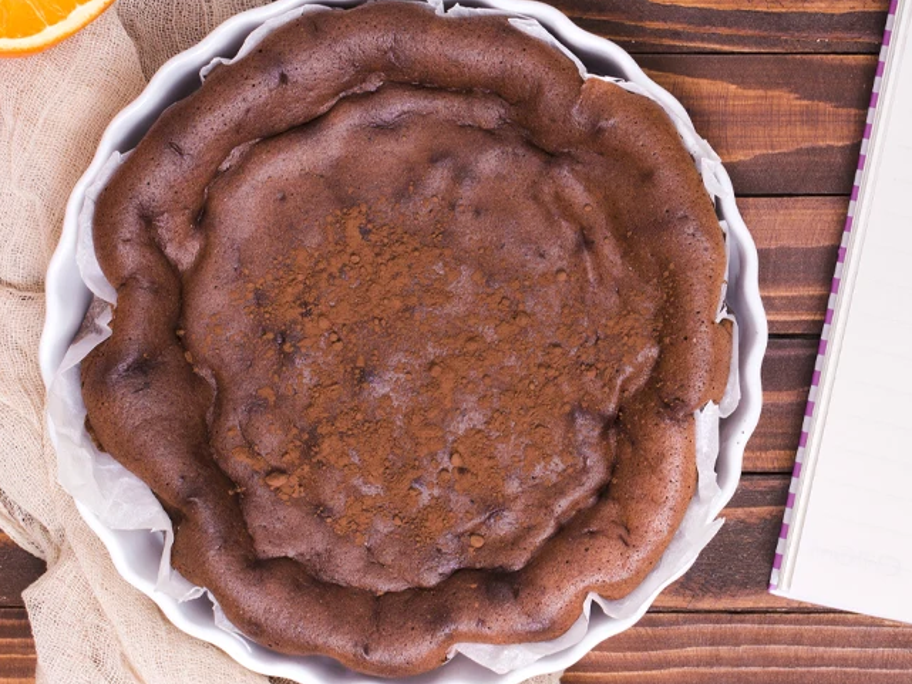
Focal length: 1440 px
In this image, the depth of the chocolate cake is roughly 40.1 centimetres.
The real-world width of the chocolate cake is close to 18.5 centimetres.
